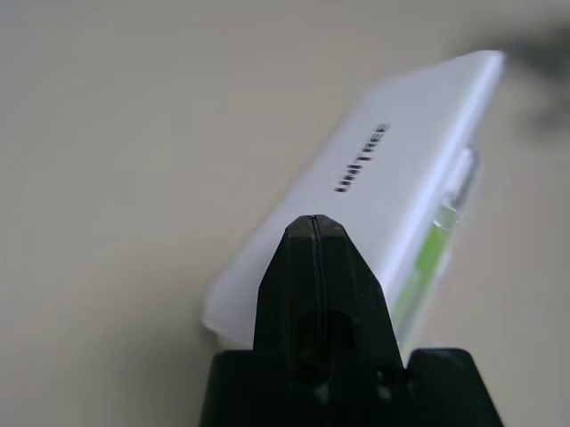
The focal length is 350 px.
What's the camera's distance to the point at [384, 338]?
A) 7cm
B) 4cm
A
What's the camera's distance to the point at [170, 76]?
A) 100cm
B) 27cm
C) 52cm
B
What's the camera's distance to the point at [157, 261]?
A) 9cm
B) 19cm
B
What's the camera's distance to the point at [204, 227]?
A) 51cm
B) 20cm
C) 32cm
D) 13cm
B
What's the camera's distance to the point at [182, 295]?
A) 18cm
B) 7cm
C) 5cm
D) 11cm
A
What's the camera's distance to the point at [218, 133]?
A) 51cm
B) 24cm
B
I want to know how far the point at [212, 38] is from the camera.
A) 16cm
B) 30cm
B
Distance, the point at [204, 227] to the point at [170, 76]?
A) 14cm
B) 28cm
A
